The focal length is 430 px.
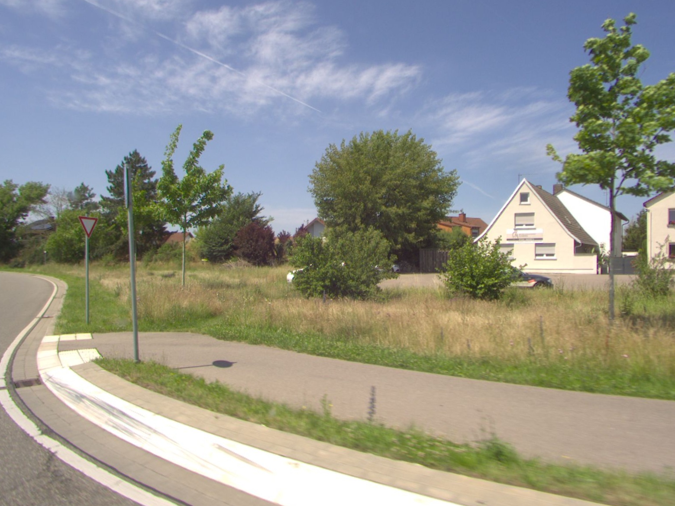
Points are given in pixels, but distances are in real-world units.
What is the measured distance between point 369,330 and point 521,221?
111 feet

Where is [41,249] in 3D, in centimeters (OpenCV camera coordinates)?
(-3923, -40, 5617)

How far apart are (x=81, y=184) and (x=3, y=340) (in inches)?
2453

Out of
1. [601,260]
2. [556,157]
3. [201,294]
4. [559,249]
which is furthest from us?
[601,260]

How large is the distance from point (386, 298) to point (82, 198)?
63.7 m

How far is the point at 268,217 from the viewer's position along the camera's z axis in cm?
5147

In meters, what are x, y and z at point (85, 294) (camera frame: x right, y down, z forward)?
(-11.04, 1.76, 18.59)

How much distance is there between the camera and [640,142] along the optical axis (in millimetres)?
7426

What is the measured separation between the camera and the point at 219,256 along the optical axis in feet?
155

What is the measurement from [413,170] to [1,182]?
63.5m

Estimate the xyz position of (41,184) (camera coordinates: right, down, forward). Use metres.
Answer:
(-43.88, -9.76, 62.93)

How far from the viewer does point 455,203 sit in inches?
1777

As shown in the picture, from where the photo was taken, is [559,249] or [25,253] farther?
[25,253]

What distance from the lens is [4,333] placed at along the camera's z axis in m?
9.78

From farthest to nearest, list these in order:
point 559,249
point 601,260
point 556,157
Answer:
point 601,260
point 559,249
point 556,157

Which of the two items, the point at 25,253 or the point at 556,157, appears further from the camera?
the point at 25,253

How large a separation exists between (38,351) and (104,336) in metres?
1.72

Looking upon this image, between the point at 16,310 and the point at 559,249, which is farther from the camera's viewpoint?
the point at 559,249

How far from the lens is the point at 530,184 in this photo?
3796cm

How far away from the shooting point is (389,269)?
48.7ft

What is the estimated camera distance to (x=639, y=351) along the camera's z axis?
6466 millimetres

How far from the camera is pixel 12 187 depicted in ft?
198

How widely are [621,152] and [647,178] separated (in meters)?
1.07
